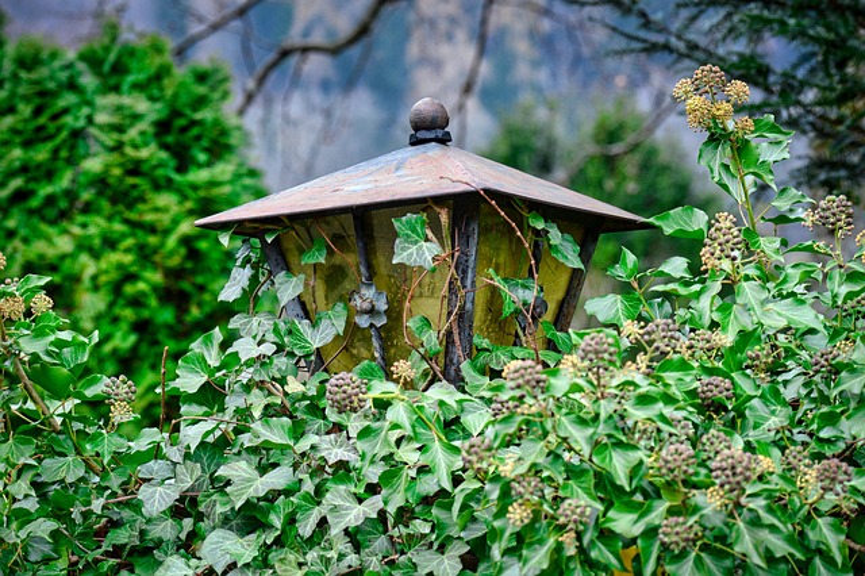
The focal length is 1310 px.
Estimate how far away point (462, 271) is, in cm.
108.1
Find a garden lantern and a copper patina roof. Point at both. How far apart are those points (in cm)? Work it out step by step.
Garden lantern: at (443, 245), depth ≈ 108.0 cm
Copper patina roof: at (414, 188), depth ≈ 104.9 cm
Difference in the image plane ≈ 5.0 cm
Depth difference = 108.0 − 104.9 = 3.1 cm
Distance = √(difference in the image plane² + depth difference²) = √(5.0² + 3.1²) = 5.9 cm
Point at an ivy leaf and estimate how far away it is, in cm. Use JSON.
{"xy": [252, 480], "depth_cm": 103.3}
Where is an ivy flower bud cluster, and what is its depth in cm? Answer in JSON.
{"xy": [712, 100], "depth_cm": 104.9}
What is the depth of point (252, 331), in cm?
113.4
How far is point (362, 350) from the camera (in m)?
1.15
